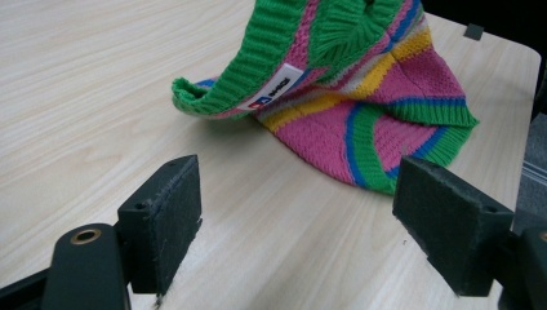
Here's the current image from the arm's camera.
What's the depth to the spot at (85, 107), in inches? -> 8.7 inches.
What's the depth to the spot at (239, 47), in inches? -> 11.9 inches.
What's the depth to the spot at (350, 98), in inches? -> 9.1 inches.
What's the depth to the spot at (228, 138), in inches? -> 8.4 inches.
